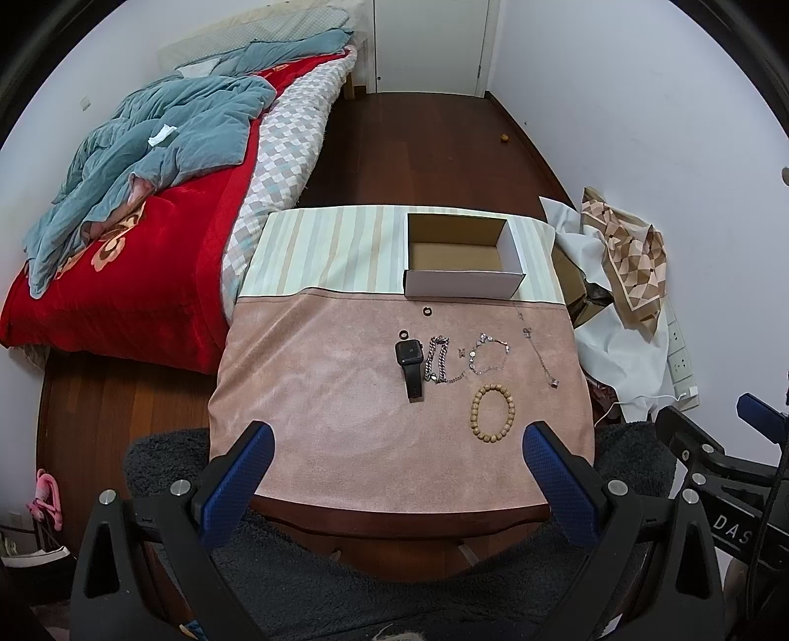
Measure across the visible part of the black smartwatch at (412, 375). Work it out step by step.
Physical span ≈ 7.7 cm
Edge pixels: (407, 340), (416, 398)
Apparent span = √((416 - 407)² + (398 - 340)²) = 59 px
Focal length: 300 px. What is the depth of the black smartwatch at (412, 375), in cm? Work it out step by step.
Depth = focal length × physical span / apparent span = 300 × 7.7 / 59 = 39.2 cm
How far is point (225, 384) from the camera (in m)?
0.401
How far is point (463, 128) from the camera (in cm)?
153.5
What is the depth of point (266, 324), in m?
0.449
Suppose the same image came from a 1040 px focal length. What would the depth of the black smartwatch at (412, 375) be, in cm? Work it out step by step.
Depth = focal length × physical span / apparent span = 1040 × 7.7 / 59 = 135.7 cm
